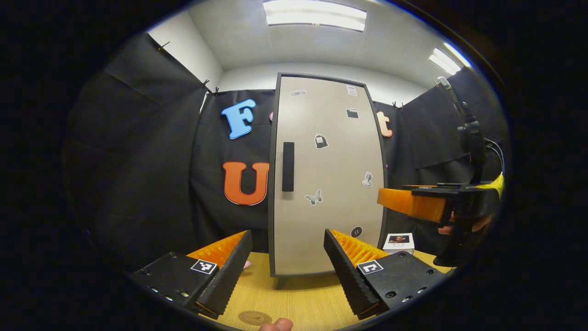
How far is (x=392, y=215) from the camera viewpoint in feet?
2.568

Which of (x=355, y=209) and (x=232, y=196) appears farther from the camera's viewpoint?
(x=232, y=196)

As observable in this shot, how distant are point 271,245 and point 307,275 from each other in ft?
0.605

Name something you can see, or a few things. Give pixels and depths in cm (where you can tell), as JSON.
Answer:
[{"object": "wooden worktop", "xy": [303, 299]}, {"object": "tall beige cabinet door", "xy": [328, 174], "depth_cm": 38.9}, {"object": "round tan coaster", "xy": [255, 317]}]

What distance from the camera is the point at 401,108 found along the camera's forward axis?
920 millimetres

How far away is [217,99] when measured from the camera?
2.986 feet

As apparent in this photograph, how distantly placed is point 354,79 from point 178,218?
6.199ft

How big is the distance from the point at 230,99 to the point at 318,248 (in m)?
1.149

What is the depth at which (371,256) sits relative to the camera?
0.081 metres

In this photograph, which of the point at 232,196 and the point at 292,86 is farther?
the point at 232,196

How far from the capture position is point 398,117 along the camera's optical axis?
0.926 m

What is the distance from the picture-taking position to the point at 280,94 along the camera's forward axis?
414 mm

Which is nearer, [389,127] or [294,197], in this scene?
[294,197]

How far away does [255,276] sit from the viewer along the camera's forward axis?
0.465 m

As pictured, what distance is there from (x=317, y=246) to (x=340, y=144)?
0.339m

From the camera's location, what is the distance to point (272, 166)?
37.8 centimetres

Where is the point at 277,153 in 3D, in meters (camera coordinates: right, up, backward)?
(-0.041, 0.042, -0.385)

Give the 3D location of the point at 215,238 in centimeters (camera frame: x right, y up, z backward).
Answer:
(-50.3, -52.6, -75.5)
